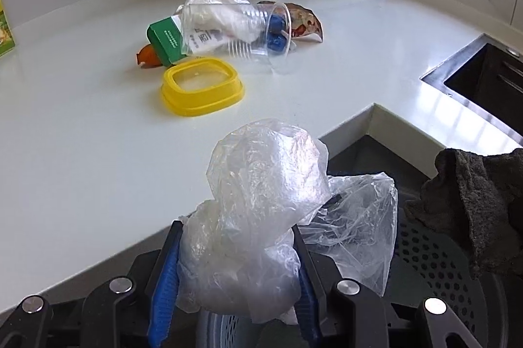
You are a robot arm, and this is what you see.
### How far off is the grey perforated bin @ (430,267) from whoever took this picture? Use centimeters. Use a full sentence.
The camera is separated from the grey perforated bin @ (430,267) by 26.0cm.

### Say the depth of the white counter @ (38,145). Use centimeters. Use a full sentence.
Along the camera's viewing axis, the white counter @ (38,145) is 23.0cm out.

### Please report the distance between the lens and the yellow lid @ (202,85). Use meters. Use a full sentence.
The camera sees the yellow lid @ (202,85) at a depth of 0.264m.

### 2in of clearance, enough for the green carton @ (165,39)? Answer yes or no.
yes

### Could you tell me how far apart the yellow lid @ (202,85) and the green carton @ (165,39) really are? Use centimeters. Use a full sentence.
The 3D distance between the yellow lid @ (202,85) and the green carton @ (165,39) comes to 7.1cm.

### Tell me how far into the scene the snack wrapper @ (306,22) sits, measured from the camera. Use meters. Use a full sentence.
The camera sees the snack wrapper @ (306,22) at a depth of 0.336m.

